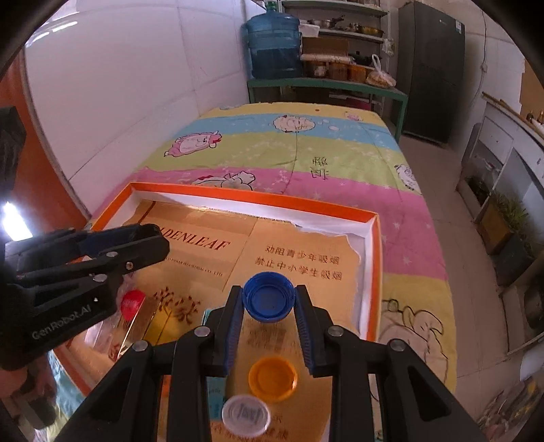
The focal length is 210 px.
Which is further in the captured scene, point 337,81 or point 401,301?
point 337,81

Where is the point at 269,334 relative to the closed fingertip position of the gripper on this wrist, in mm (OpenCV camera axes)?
(-2, 32, 7)

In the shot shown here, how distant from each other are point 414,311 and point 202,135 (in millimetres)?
456

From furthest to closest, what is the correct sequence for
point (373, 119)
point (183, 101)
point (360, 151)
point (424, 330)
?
1. point (183, 101)
2. point (373, 119)
3. point (360, 151)
4. point (424, 330)

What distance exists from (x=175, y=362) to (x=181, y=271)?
0.417 ft

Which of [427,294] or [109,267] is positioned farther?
[427,294]

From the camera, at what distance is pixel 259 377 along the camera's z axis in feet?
0.373

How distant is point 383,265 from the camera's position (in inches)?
6.61

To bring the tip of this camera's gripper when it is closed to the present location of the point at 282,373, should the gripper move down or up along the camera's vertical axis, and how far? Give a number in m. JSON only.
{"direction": "down", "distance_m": 0.051}

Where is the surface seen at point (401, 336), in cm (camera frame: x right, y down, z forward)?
(10.2, 7.7, 12.5)

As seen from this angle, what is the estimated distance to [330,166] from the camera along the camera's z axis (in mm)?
268

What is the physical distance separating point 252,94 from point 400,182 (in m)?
0.960

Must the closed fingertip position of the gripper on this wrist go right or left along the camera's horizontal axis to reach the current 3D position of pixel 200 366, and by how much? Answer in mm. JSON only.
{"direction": "left", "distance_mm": 25}

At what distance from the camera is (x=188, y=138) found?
0.384 m

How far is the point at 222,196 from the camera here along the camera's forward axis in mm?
204

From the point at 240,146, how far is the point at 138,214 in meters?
0.194

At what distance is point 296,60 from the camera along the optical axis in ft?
2.457

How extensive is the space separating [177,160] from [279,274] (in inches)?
12.00

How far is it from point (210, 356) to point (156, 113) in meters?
0.501

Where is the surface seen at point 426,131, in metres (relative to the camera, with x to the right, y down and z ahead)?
(1.530, -1.039, 1.418)

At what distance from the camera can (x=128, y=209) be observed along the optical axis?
235 millimetres

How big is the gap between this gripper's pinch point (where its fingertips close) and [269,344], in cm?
3.8

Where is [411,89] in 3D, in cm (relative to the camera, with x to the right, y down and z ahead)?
(125.0, -131.2, 116.9)

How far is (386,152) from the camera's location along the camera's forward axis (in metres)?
0.296

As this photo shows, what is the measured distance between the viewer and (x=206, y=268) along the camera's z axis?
0.576ft

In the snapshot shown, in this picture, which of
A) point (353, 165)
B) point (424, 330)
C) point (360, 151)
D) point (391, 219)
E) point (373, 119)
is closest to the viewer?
point (424, 330)

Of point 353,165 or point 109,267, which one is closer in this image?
point 109,267
